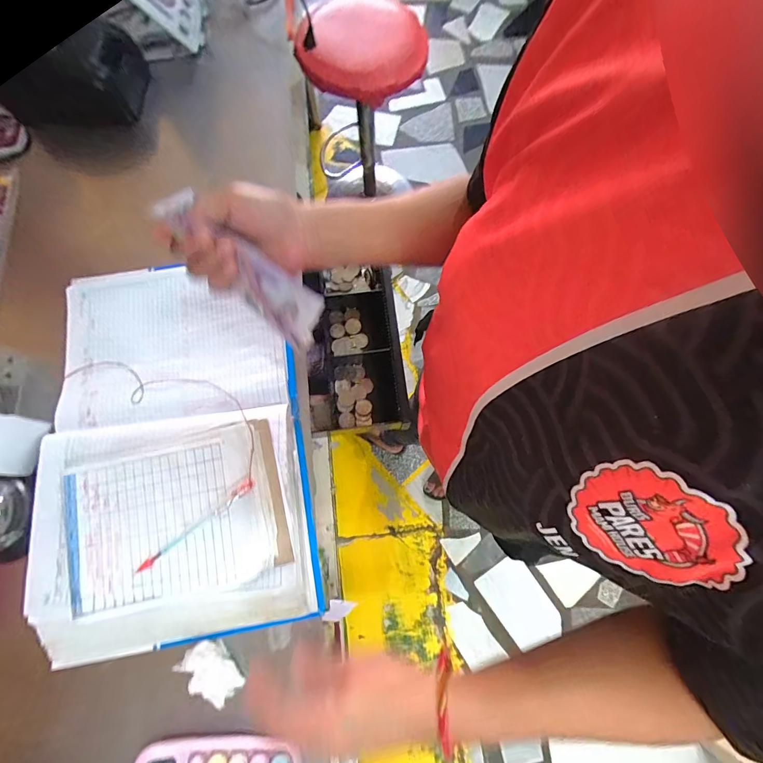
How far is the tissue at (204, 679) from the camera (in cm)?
37.5
